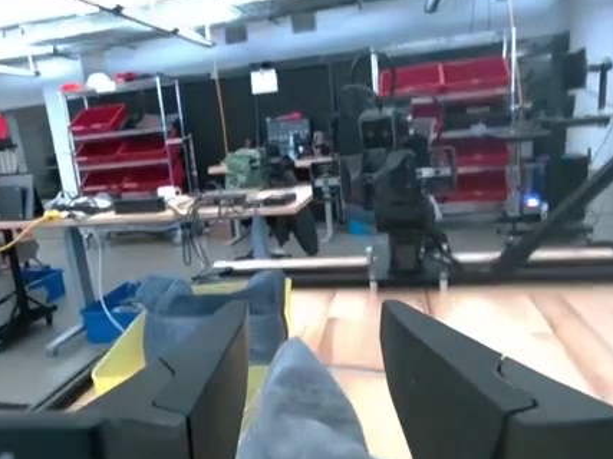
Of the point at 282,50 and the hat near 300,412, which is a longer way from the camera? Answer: The point at 282,50 is farther.
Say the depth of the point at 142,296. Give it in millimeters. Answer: 547 millimeters.
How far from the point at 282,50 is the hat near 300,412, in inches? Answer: That's roughly 173.4 inches.
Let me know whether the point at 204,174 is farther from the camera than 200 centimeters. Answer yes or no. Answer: yes
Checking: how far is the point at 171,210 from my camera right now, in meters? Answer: The point at 171,210 sits about 2.201 meters away.
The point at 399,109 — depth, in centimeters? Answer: 61.3 centimeters or so.
